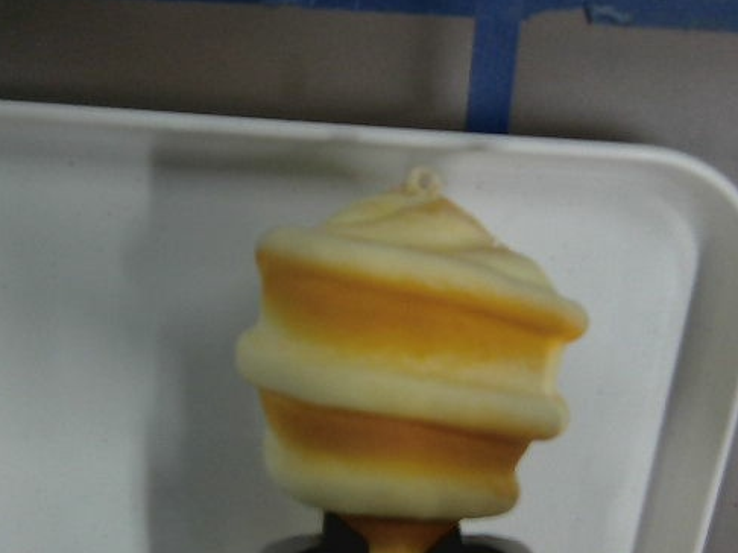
farthest of the spot at pixel (x=67, y=2) and the spot at pixel (x=255, y=365) = spot at pixel (x=67, y=2)
the spot at pixel (x=59, y=386) to the spot at pixel (x=576, y=255) straight line (cm) = 12.9
the spot at pixel (x=398, y=298) or the spot at pixel (x=266, y=73) farther away = spot at pixel (x=266, y=73)
depth reading for the spot at pixel (x=59, y=386) (cm) = 17.2
the spot at pixel (x=576, y=255) distance to camera (cm) = 16.9
